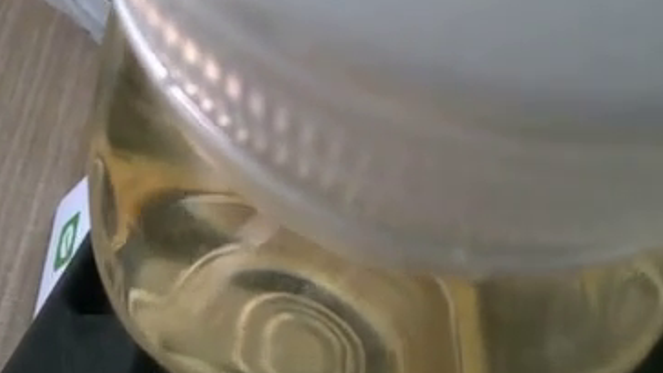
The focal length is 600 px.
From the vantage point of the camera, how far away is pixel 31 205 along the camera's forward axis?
21.4cm

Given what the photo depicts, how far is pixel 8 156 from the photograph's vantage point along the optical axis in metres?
0.215

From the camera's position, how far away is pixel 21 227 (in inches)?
8.18

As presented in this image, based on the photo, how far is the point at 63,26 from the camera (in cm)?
25.4

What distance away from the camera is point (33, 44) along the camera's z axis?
24.2cm

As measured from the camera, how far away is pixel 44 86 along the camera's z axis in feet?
0.777

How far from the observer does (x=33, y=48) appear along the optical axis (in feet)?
0.791

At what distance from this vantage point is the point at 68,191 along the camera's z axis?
22.5 cm
